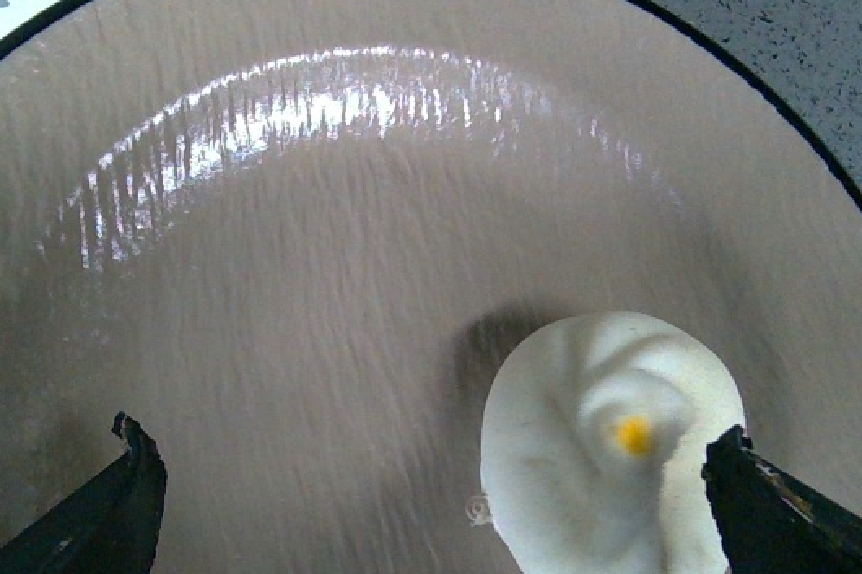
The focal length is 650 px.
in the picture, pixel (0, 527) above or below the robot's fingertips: Below
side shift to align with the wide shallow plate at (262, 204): Left: 3.4 centimeters
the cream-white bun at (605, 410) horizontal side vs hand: Right
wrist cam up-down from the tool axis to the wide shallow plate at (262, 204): Up: 1.9 centimeters
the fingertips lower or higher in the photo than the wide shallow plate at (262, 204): Lower
